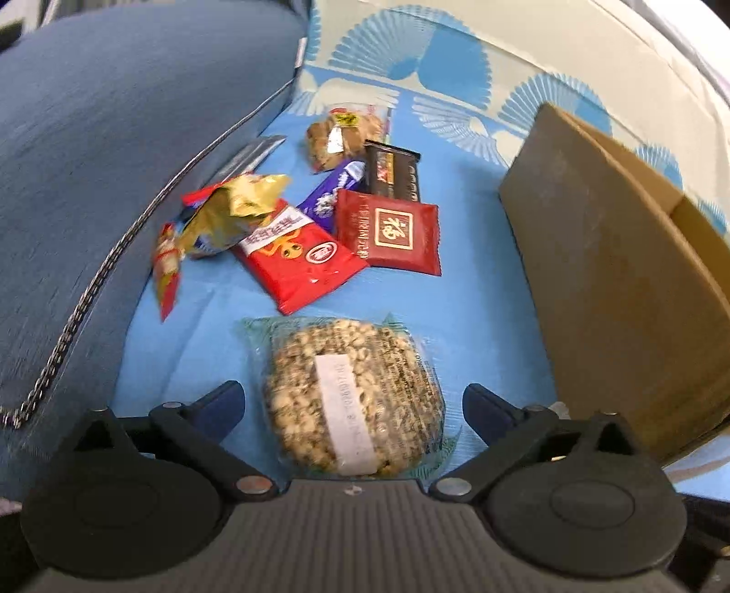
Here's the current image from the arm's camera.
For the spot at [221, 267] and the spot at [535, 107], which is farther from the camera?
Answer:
spot at [535, 107]
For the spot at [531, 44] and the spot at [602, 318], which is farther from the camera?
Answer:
spot at [531, 44]
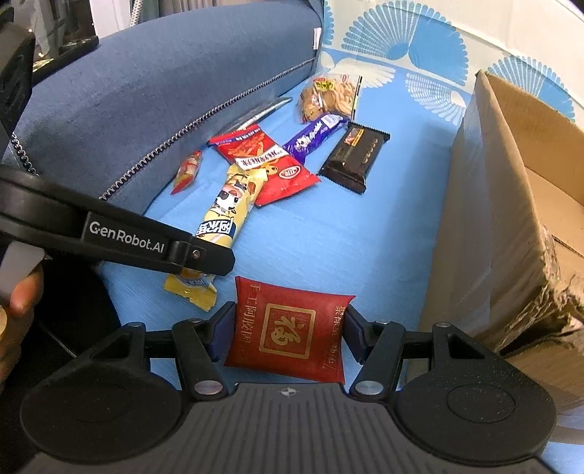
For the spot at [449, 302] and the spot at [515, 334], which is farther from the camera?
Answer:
spot at [449, 302]
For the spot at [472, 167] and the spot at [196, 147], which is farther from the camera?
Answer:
spot at [196, 147]
